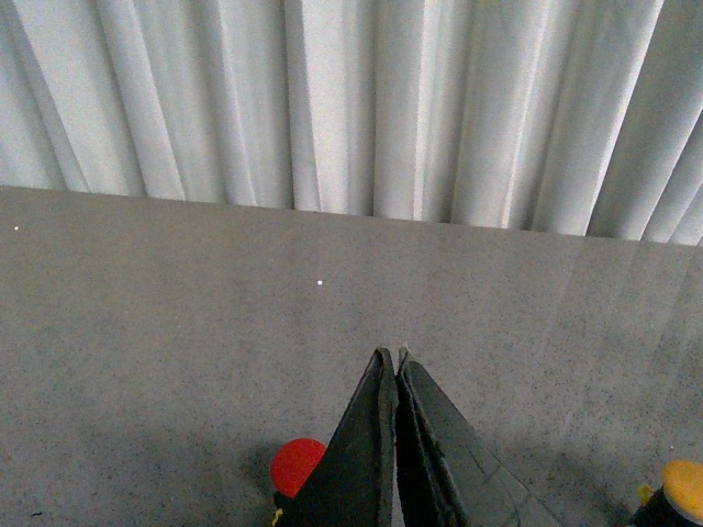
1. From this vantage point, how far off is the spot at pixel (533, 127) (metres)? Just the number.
0.623
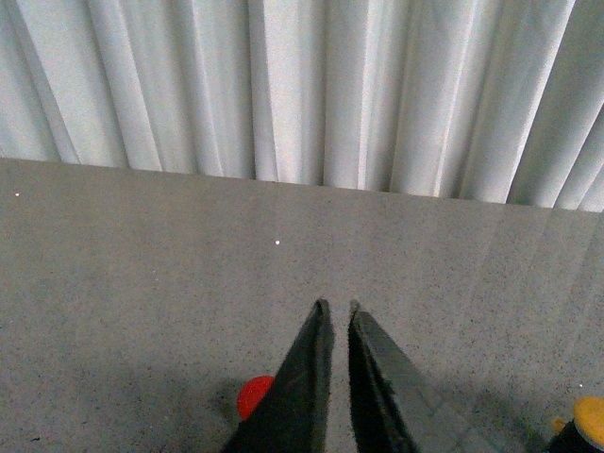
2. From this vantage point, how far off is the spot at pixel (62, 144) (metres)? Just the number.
0.755
